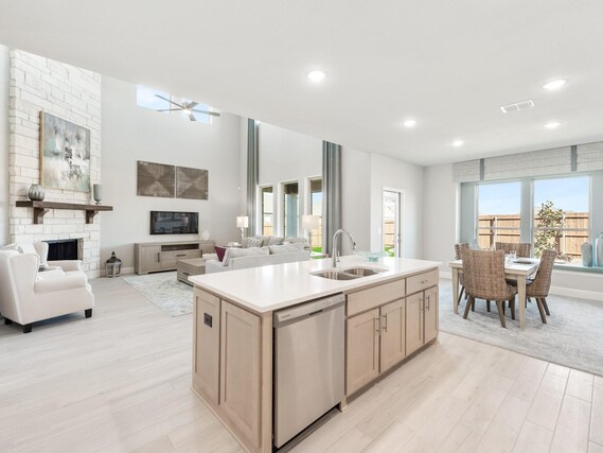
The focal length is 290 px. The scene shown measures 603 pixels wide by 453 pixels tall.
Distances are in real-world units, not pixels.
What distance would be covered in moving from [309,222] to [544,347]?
415cm

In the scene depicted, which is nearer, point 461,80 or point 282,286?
point 282,286

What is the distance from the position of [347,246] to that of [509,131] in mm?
3391

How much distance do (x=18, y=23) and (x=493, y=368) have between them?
450 centimetres

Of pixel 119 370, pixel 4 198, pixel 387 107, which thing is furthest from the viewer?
pixel 4 198

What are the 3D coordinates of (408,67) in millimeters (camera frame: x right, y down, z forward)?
(939, -1387, 2477)

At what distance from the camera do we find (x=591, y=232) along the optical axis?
4.81 meters

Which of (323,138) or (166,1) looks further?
(323,138)

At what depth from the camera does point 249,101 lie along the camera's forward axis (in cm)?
329

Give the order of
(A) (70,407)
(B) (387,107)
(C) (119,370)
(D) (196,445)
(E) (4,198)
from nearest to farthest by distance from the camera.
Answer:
1. (D) (196,445)
2. (A) (70,407)
3. (C) (119,370)
4. (B) (387,107)
5. (E) (4,198)

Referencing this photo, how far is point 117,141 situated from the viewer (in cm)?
707

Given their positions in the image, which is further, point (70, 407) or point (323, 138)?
point (323, 138)

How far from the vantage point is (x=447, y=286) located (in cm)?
553

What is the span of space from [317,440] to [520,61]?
3197 millimetres

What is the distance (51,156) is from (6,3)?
4417 mm

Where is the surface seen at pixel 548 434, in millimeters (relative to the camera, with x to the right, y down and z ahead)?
(1525, 1281, 1711)

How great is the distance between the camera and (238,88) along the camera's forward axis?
2.99 metres

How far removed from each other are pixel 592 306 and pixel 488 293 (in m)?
2.33

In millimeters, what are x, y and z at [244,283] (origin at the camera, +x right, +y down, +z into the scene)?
(-388, 393, 1999)

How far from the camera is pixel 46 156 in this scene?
5.26 meters

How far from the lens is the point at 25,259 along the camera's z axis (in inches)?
132

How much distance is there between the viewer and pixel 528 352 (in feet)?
9.01

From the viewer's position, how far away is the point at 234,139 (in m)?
9.14
